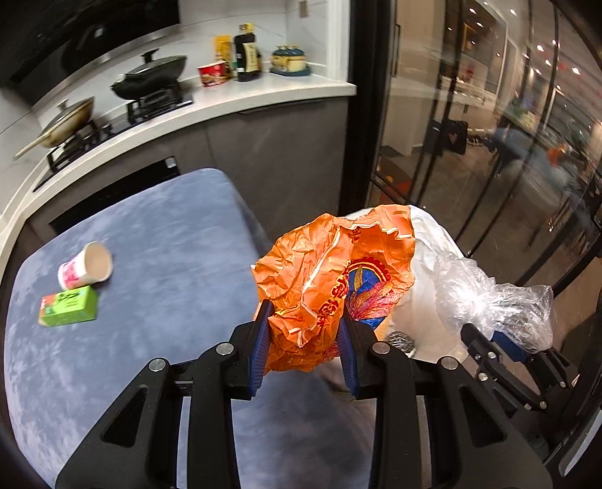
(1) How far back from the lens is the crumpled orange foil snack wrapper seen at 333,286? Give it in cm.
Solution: about 9.7 centimetres
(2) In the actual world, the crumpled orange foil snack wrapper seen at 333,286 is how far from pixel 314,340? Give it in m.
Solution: about 0.028 metres
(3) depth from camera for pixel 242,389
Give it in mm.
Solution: about 62 millimetres
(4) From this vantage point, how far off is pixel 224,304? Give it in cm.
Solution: about 24.4 centimetres
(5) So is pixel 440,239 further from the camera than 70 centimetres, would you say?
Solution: no
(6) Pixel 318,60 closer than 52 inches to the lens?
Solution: yes
